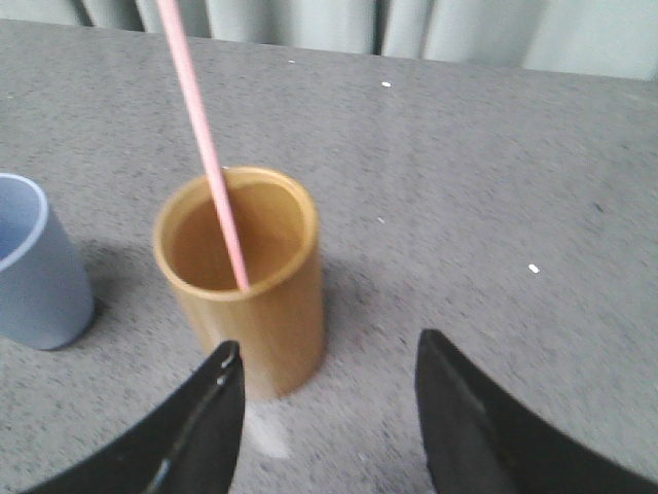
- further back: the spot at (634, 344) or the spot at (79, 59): the spot at (79, 59)
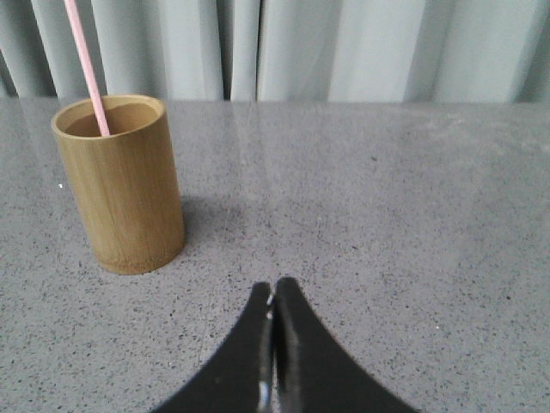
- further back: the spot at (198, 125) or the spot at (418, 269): the spot at (198, 125)
